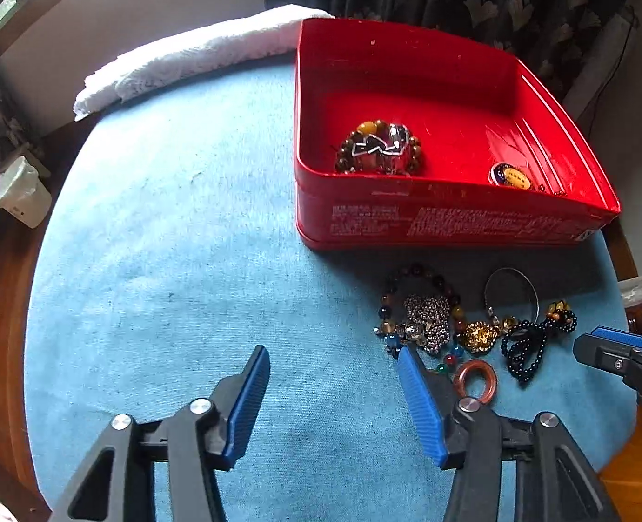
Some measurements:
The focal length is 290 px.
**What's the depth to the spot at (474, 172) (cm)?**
21.1 centimeters

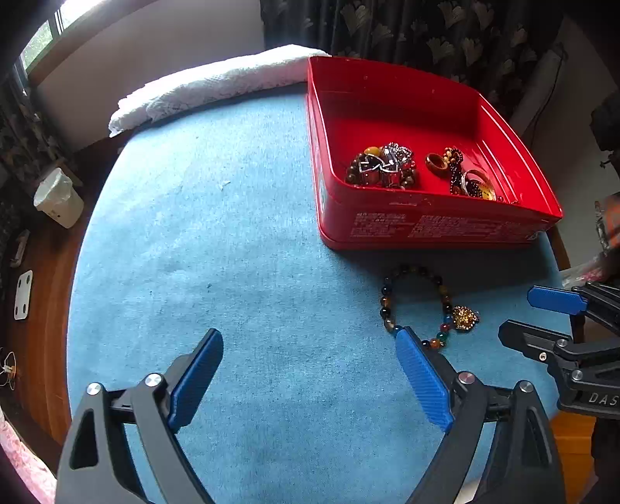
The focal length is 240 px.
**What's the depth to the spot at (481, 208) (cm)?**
12.6 centimeters

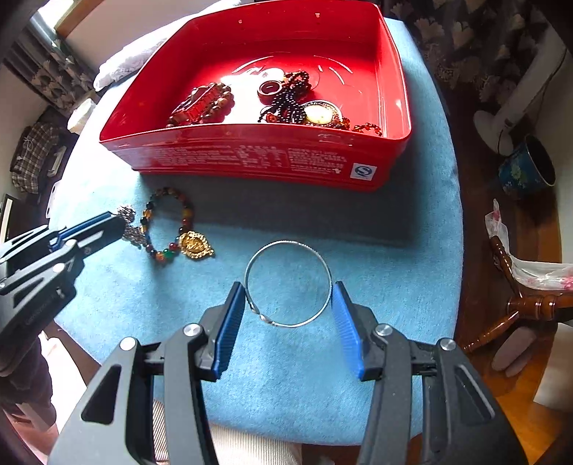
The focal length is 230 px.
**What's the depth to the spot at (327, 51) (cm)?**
20.8 centimeters

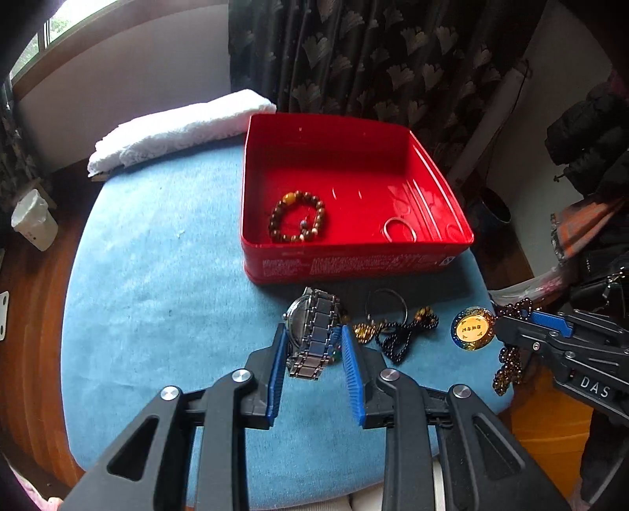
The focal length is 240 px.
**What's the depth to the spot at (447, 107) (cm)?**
82.8 centimeters

